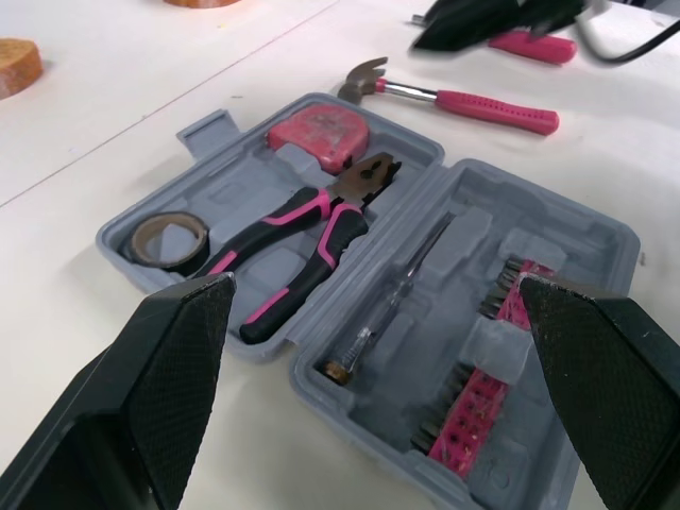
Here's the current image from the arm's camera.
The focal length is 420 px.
> camera to the spot at column 231, row 173 distance pls
In mm, please.
274 mm
> Ranking the spot at column 355, row 68 and the thin screwdriver at column 395, row 294 by distance from the camera, which comes out farther?
The spot at column 355, row 68
> Between the spot at column 124, row 366 and the spot at column 300, row 33, which is further from where the shot was taken?
The spot at column 300, row 33
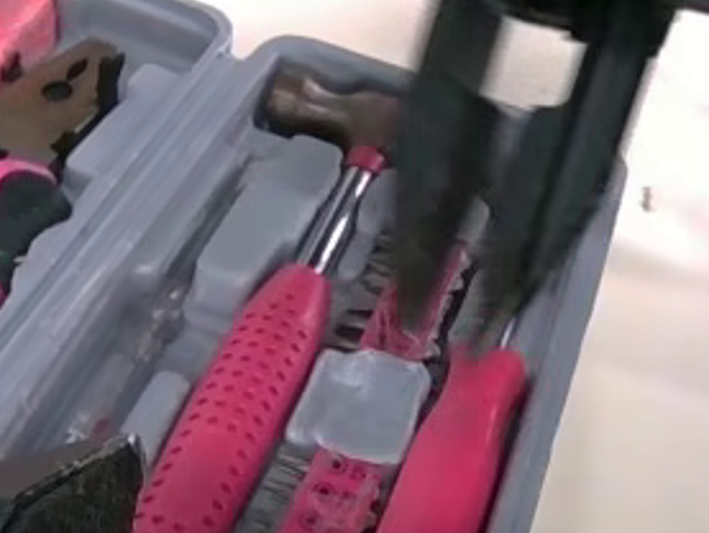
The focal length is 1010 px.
> camera to the hammer at column 231, row 431 distance pls
In mm, please.
228 mm
> Ranking the plain pink screwdriver at column 436, row 521 and the grey tool case at column 195, row 137 by distance from the camera, which comes out farther?
The grey tool case
> Between the spot at column 159, row 506 and the spot at column 3, row 37, which is further from where the shot was taken?
The spot at column 3, row 37
